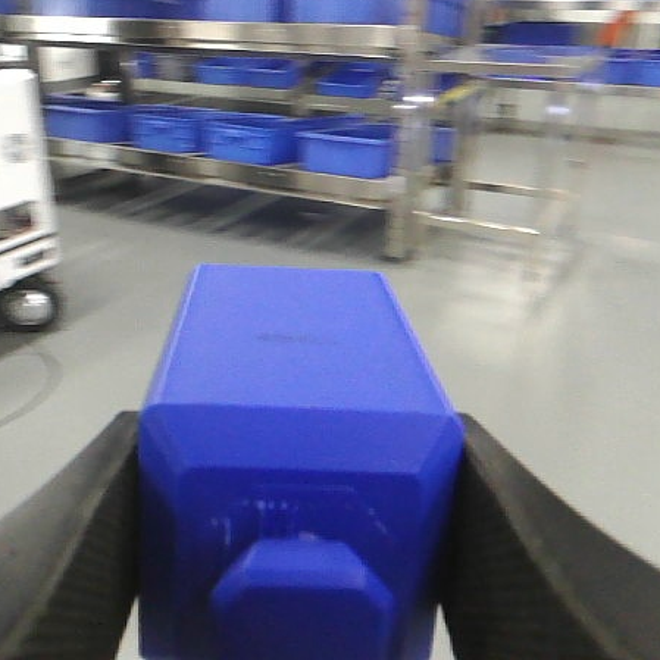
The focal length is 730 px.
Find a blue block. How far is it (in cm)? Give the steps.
Pixel: (296, 397)
Edge pixels: (140, 462), (459, 462)
Size in pixels = 459 - 140 = 319 px
True size: about 4.8 cm
Distance from the camera = focal length * true size / size in pixels = 730 * 4.8 / 319 = 11.0 cm
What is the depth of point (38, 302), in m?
2.406
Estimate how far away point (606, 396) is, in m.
2.013
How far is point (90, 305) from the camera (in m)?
2.659
